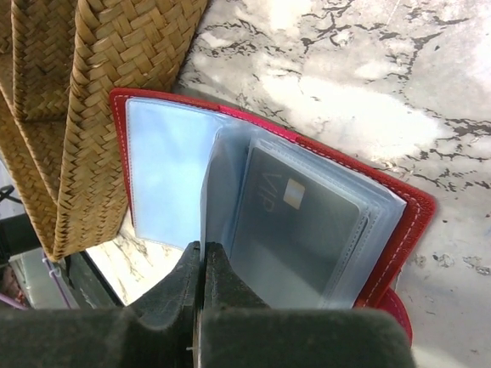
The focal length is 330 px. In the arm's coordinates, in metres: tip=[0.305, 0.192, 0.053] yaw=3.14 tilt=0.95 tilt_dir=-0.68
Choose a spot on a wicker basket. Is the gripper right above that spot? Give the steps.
Wicker basket: at (42, 91)
Where the gripper would land: (251, 232)
Gap right in the picture ≈ -0.177 m
Gap up in the picture ≈ 0.070 m
Picture right, in the arm's axes = (cos(yaw), sin(yaw)) = (cos(3.14), sin(3.14)) = (-1.000, 0.002)
Picture up, in the arm's axes = (-sin(yaw), cos(yaw)) = (-0.002, -1.000)
Move = gap right × picture right + gap up × picture up = -0.177 × (-1.000, 0.002) + 0.070 × (-0.002, -1.000) = (0.177, -0.070) m
New position = tip + move = (0.305, 0.192) + (0.177, -0.070) = (0.482, 0.122) m
Length of the move = √(0.177² + (-0.070)²) = 0.190 m
Lined up (within 0.02 m)? 0.190 ≥ 0.02, so no
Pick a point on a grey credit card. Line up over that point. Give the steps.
Grey credit card: at (297, 225)
Where the gripper would land: (251, 232)
Gap right in the picture ≈ 0.026 m
Gap up in the picture ≈ 0.011 m
Picture right, in the arm's axes = (cos(yaw), sin(yaw)) = (cos(3.14), sin(3.14)) = (-1.000, 0.002)
Picture up, in the arm's axes = (-sin(yaw), cos(yaw)) = (-0.002, -1.000)
Move = gap right × picture right + gap up × picture up = 0.026 × (-1.000, 0.002) + 0.011 × (-0.002, -1.000) = (-0.026, -0.011) m
New position = tip + move = (0.305, 0.192) + (-0.026, -0.011) = (0.279, 0.181) m
Length of the move = √((-0.026)² + (-0.011)²) = 0.028 m
Already lined up (within 0.02 m)? 0.028 ≥ 0.02, so no
